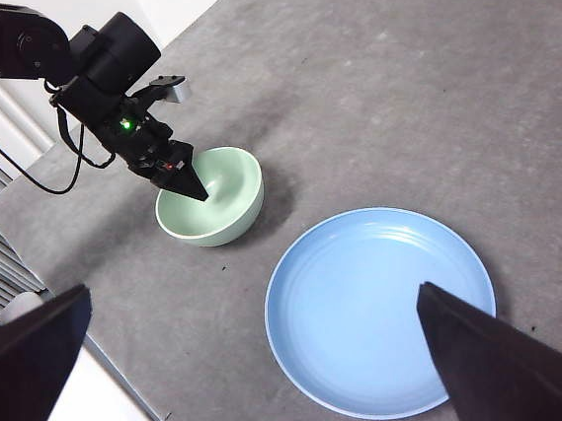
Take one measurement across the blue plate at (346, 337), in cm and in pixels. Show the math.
Real span ~ 19.7 cm
Opposite edges: (321, 403), (427, 217)
Span in pixels = sqrt((427 - 321)**2 + (403 - 217)**2) = 214 px
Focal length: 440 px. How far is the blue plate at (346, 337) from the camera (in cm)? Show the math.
Distance from the camera = focal length * real span / span in pixels = 440 * 19.7 / 214 = 40.5 cm
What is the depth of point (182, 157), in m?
0.50
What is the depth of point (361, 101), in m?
0.60
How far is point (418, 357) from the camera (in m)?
0.38
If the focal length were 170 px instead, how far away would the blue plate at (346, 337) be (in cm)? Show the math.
Distance from the camera = focal length * real span / span in pixels = 170 * 19.7 / 214 = 15.6 cm
